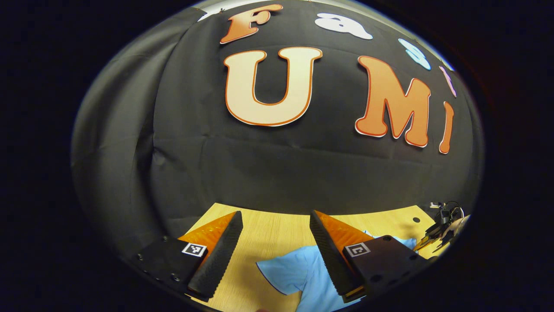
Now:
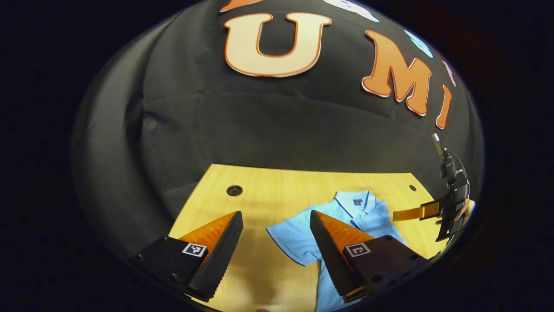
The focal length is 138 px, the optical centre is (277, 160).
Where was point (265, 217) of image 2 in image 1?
[256, 253]
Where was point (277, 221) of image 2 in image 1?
[268, 258]
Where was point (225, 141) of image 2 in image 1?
[227, 184]
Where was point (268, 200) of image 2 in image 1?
[262, 241]
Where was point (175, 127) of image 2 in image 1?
[182, 166]
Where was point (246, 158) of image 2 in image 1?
[247, 200]
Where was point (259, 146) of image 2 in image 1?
[258, 190]
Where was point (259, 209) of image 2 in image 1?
[252, 245]
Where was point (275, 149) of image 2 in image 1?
[272, 194]
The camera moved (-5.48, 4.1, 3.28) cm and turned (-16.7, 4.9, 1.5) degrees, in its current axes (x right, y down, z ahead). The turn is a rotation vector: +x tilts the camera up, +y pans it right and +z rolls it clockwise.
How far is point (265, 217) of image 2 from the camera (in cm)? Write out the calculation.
In image 1: (256, 253)
Lens distortion: too large to triangulate
Depth by eye ≈ 38.7 cm
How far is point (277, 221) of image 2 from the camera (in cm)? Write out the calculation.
In image 1: (268, 258)
Lens distortion: too large to triangulate
Depth by eye ≈ 37.5 cm
